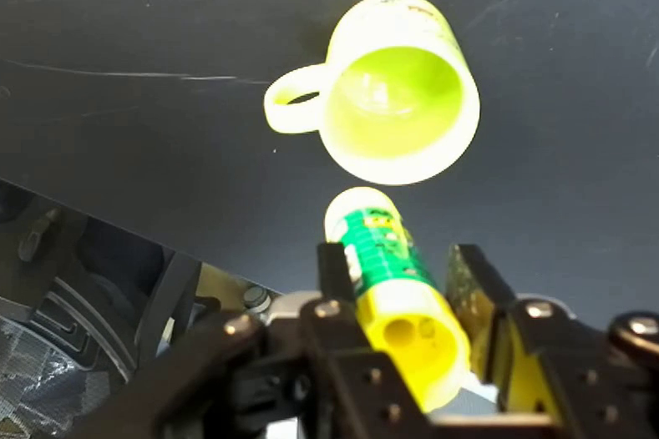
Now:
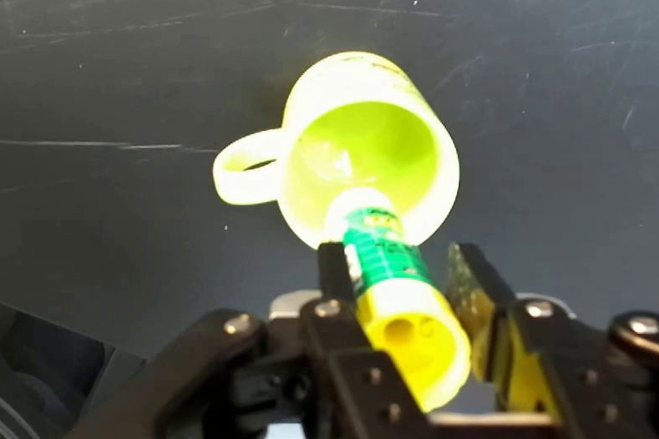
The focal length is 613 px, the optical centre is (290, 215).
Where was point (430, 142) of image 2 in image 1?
[457, 82]
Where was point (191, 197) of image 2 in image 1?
[245, 123]
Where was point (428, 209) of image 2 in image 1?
[448, 144]
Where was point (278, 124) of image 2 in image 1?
[323, 60]
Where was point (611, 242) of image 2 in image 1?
[629, 171]
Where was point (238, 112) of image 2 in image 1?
[287, 47]
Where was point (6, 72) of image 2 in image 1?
[83, 10]
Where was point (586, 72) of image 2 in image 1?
[614, 11]
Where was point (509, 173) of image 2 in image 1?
[535, 106]
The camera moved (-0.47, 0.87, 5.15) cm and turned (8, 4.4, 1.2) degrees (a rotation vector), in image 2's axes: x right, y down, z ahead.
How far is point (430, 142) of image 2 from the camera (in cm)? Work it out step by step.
In image 1: (457, 82)
Lens distortion: small
With the camera's turn undone = (457, 82) rotated by (-8, -4.4, -1.2) degrees = (403, 168)
Parallax in x = 403 − 430 = -27 px
Pixels from centre = 403 − 290 = 113 px
Depth = (focal length × move right − pixels from centre × move ahead) ÷ parallax = (613 × (-0.47) − 113 × 5.15) ÷ (-27) = (-288.11 − 581.95) ÷ (-27) = -870.06 ÷ (-27) = 32.2 cm
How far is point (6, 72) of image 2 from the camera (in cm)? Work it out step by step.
In image 1: (83, 10)
Lens distortion: small
With the camera's turn undone = (83, 10) rotated by (-8, -4.4, -1.2) degrees = (34, 102)
Parallax in y = 102 − 72 = 30 px
Pixels from centre = 102 − 215 = -113 px
Depth = (focal length × move down − pixels from centre × move ahead) ÷ parallax = (613 × 0.87 − (-113) × 5.15) ÷ 30 = (533.31 − (-581.95)) ÷ 30 = 1115.26 ÷ 30 = 37.2 cm
